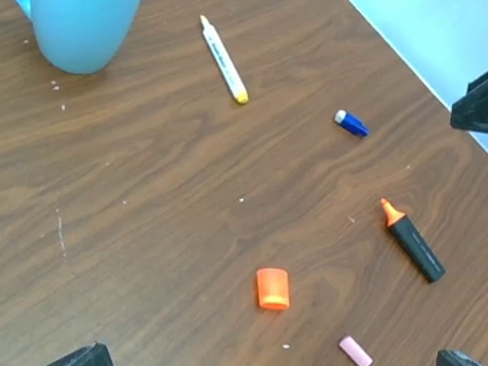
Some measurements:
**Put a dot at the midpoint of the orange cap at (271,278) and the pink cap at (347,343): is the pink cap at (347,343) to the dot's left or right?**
right

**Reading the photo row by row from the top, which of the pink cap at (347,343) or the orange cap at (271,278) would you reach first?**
the orange cap

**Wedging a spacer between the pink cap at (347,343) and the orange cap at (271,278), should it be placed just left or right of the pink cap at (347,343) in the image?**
left

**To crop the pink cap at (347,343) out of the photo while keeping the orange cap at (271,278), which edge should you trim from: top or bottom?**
bottom

